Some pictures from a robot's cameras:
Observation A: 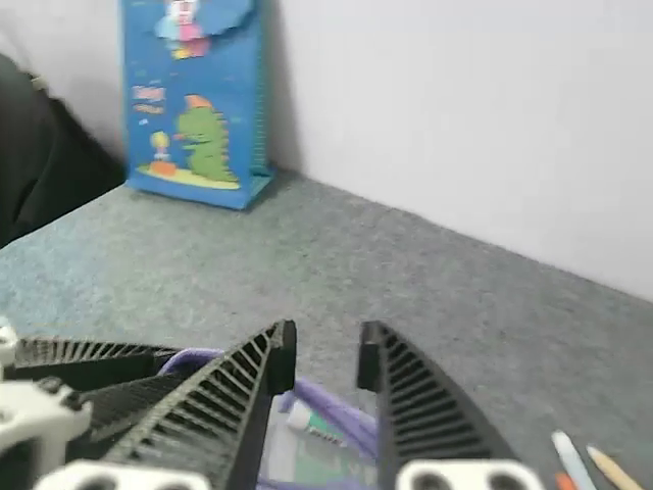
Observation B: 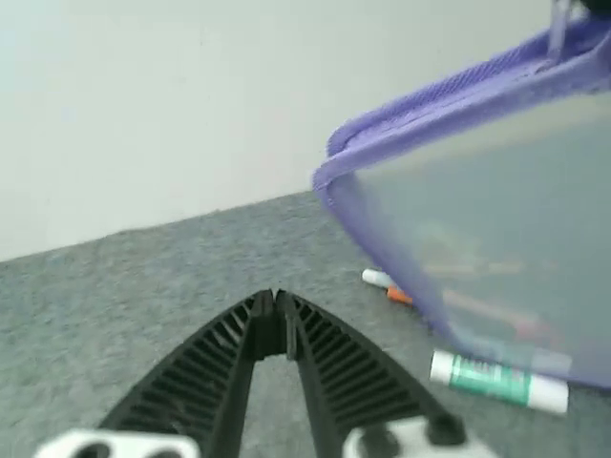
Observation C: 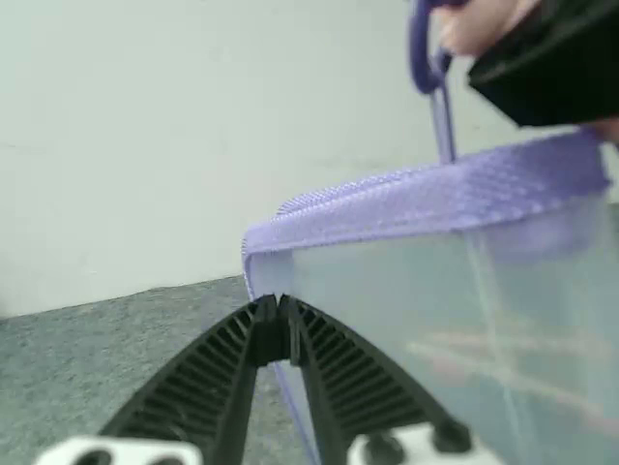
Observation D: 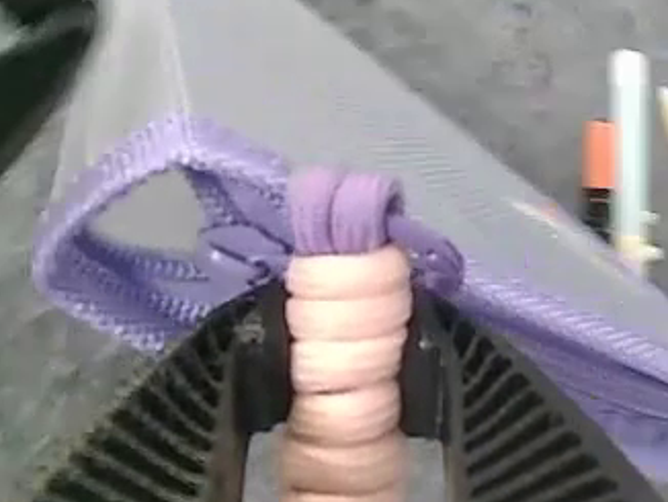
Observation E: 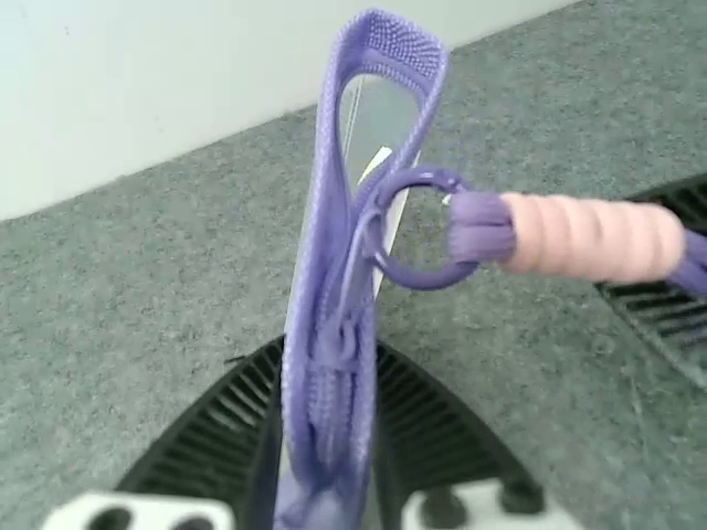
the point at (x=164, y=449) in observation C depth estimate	0.070 metres
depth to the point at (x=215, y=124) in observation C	0.582 metres
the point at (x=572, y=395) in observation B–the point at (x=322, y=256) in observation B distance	0.255 metres
